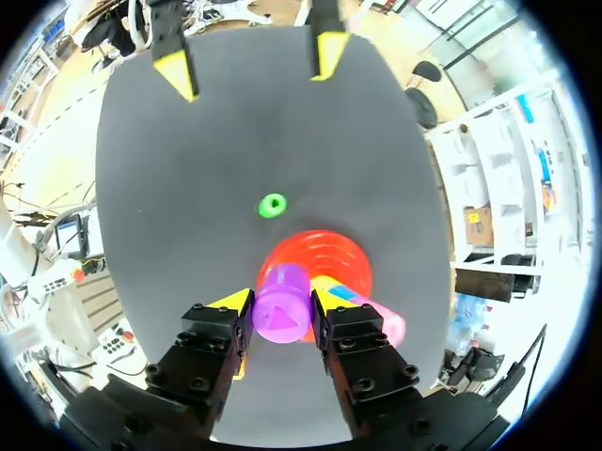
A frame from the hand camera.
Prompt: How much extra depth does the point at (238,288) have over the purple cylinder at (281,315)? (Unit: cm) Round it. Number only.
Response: 18

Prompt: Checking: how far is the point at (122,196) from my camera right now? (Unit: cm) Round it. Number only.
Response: 23

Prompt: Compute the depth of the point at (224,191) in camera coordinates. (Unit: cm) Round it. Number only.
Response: 26

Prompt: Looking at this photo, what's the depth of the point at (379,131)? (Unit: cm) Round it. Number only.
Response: 33

